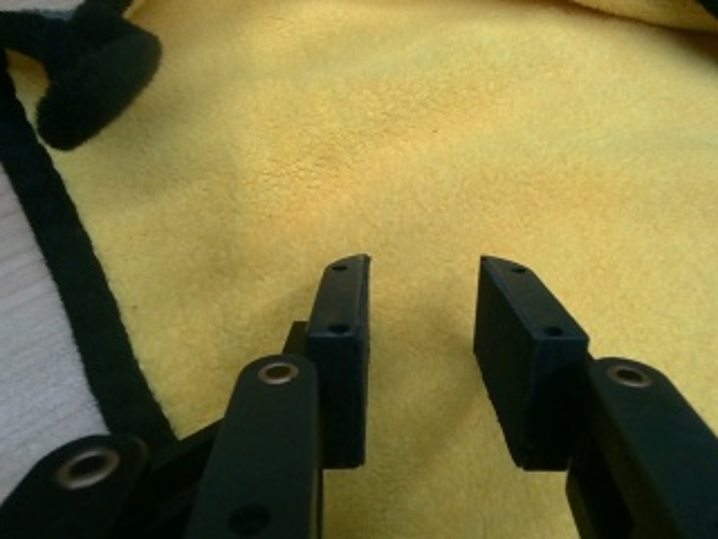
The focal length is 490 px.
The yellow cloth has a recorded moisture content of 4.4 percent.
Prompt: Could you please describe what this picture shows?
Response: The picture shows the two dark jaws of a gripper held open above a soft yellow cloth with a dark border, which lies on a pale surface.

Prompt: Say the depth of the spot at pixel (577, 463). Tell me briefly.
Response: Roughly 0.069 m from the viewpoint.

Prompt: The point at (70, 270) and the spot at pixel (404, 187): distance? Tell me briefly.
Response: Roughly 0.077 m.

Prompt: The point at (70, 270): less than 0.075 m from camera? Yes or no?
Response: No

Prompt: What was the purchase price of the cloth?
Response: The price of the cloth cannot be determined from the photo.

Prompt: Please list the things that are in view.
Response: Gripper jaws, dark-edged yellow cloth, pale surface

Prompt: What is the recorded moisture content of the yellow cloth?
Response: 4.4 percent

Prompt: From this vantage point, how far off is the spot at pixel (337, 263)? Tell me briefly.
Response: Approximately 0.097 m.

